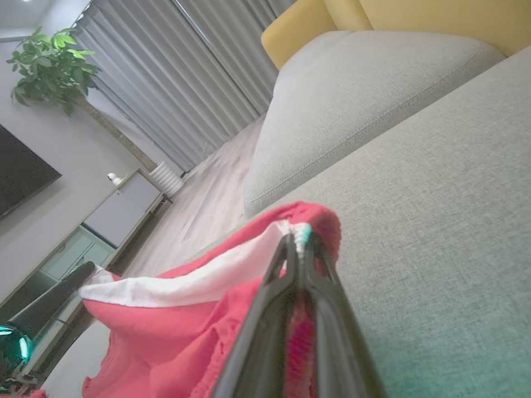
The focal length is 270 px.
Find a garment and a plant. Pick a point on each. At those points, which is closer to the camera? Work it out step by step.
Garment: pixel (175, 326), depth ≈ 17.5 cm
Plant: pixel (53, 65), depth ≈ 240.2 cm
Depths: 17.5 < 240.2
Closer to the camera: garment
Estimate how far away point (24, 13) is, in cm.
267.6
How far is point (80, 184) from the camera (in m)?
2.555
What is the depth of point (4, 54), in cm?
247.8
